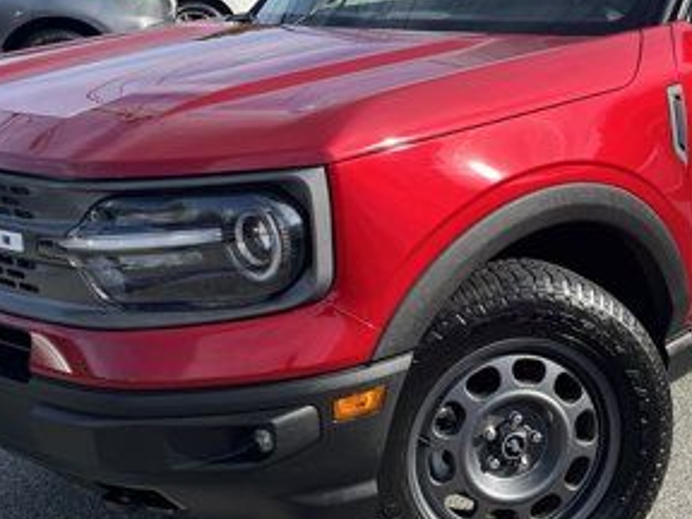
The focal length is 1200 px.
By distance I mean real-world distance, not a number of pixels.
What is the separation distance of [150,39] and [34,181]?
126 cm

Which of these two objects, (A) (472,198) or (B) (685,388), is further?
(B) (685,388)

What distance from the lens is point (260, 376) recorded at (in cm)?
241

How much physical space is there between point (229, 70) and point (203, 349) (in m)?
0.84

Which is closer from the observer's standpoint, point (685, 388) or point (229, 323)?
point (229, 323)

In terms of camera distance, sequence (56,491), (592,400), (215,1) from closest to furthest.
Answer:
(592,400), (56,491), (215,1)

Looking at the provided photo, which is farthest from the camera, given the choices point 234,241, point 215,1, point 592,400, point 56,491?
point 215,1

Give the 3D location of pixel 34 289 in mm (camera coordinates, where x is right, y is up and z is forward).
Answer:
(-641, -62, 2615)

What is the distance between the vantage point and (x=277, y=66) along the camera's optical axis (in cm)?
299

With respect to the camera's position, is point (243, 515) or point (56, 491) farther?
point (56, 491)

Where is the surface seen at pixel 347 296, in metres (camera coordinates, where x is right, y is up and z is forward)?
(0.00, -0.07, 2.44)

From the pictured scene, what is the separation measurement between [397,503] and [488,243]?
0.61 metres

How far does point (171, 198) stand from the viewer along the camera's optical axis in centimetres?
243

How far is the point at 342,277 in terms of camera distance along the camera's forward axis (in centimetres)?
243

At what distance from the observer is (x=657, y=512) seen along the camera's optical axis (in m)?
3.31

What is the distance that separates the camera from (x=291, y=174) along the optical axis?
239 cm

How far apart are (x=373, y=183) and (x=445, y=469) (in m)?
0.77

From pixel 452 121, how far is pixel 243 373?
0.69 m

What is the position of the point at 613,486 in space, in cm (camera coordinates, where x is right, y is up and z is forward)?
(67, -57, 295)

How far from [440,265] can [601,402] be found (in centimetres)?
67

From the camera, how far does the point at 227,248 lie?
241 centimetres

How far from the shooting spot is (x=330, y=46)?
321cm

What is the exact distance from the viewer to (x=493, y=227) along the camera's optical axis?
2.62 metres
